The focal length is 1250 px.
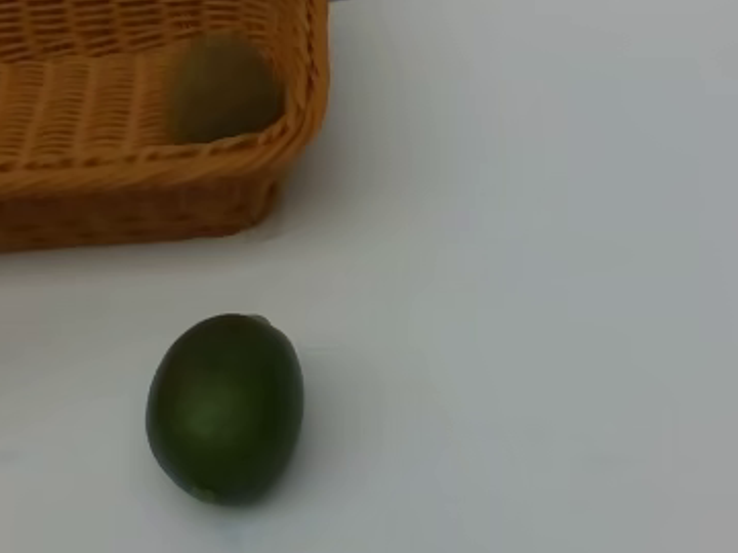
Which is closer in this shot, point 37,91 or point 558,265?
point 558,265

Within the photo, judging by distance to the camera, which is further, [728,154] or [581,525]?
[728,154]

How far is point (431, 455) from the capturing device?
0.466 meters

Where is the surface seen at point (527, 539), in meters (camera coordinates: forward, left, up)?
(0.439, -0.055, -0.092)

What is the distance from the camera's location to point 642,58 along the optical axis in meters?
0.614

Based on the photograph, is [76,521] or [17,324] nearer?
[76,521]

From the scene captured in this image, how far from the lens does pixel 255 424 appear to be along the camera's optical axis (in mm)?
428

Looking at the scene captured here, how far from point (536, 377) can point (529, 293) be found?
0.143ft

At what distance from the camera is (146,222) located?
1.747 feet

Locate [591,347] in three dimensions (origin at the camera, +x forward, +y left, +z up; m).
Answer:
(0.495, -0.087, -0.028)

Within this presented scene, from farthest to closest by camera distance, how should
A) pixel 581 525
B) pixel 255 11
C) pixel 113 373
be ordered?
pixel 255 11 → pixel 113 373 → pixel 581 525

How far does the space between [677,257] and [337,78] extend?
19.6 centimetres

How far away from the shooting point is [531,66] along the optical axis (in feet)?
2.023

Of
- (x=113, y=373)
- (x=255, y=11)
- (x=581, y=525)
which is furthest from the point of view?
(x=255, y=11)

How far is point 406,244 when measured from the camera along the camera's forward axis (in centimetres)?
54.0

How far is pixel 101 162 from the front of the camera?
49.4 centimetres

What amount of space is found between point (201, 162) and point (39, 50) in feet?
0.660

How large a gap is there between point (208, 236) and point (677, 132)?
217mm

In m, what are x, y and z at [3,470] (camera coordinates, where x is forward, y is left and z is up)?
(0.476, 0.141, -0.075)

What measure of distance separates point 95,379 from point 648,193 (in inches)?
9.82

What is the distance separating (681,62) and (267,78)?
0.204 metres

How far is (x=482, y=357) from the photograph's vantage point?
49.5 cm

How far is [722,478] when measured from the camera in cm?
45.0
